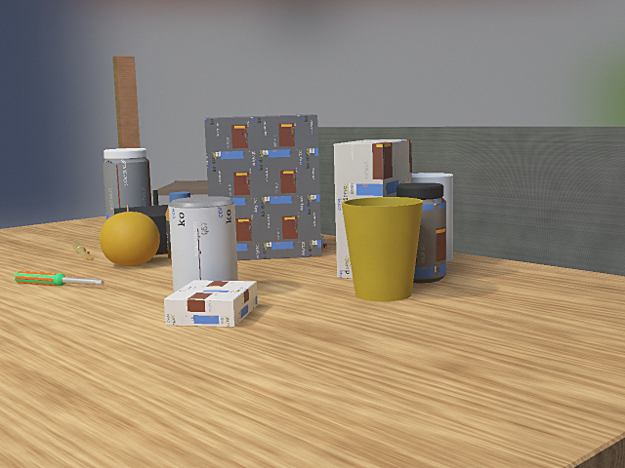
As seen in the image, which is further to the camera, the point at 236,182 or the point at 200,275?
the point at 236,182

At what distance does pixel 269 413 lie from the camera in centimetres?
56.7

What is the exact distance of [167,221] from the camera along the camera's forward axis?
116.4cm

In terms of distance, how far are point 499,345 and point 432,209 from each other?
0.269 m

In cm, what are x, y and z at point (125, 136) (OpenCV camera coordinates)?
(-77.7, -40.8, 339.2)

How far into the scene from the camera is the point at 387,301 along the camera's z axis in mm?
879

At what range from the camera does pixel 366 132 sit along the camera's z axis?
1653 millimetres

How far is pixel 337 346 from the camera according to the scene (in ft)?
2.364

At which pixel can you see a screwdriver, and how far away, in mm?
(52, 279), 1001 mm

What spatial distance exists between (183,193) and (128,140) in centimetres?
234.2

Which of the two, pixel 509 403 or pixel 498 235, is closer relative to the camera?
pixel 509 403

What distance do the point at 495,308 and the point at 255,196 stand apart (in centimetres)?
41.7

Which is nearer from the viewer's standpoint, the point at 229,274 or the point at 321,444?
the point at 321,444

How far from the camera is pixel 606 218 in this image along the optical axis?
1.290 m

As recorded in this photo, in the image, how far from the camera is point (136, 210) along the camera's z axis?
127.2 centimetres

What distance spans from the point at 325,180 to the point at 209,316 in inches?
39.13

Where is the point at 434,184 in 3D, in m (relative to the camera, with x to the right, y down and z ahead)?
(0.144, -0.058, 0.965)

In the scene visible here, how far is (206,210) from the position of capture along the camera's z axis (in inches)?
34.90
